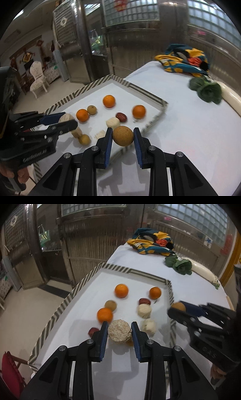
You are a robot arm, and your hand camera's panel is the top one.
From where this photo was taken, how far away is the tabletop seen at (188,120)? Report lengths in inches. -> About 8 in
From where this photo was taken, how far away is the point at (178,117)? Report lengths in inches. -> About 8 in
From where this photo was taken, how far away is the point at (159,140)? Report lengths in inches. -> About 7 in
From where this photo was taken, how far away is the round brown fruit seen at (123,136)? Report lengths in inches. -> About 4 in
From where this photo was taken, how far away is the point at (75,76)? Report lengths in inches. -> About 81 in
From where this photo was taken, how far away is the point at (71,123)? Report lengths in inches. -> About 5 in
